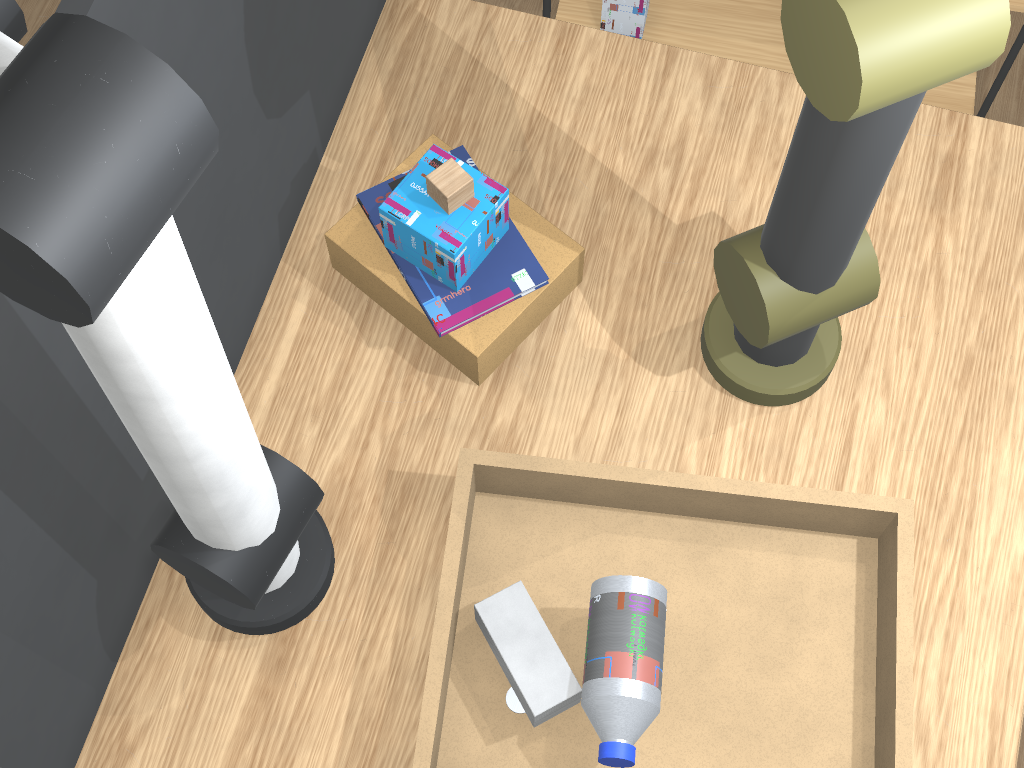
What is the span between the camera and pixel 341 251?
52.91 inches

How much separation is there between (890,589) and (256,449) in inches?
22.32

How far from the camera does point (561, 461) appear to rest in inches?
48.66

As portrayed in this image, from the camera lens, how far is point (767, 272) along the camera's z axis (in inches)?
46.28

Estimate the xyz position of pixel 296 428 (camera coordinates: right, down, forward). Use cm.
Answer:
(-20.5, 4.2, 133.1)

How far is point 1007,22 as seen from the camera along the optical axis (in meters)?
0.888

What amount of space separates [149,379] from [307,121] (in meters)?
0.631

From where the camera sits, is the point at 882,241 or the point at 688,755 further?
the point at 882,241

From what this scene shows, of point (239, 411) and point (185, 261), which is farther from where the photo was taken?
point (239, 411)

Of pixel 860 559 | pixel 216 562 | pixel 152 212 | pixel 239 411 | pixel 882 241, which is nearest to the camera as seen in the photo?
pixel 152 212

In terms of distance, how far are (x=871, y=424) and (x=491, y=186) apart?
1.398 ft

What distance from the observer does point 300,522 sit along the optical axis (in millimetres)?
1153

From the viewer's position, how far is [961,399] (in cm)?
134.2

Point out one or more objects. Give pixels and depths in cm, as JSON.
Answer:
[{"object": "box", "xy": [440, 231], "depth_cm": 124.9}, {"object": "block", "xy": [527, 653], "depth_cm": 118.6}]

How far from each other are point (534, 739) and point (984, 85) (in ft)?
5.051

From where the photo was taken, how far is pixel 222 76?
3.699ft

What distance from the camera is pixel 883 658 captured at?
3.966ft

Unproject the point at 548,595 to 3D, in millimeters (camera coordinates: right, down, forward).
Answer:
(33, 191, 1260)
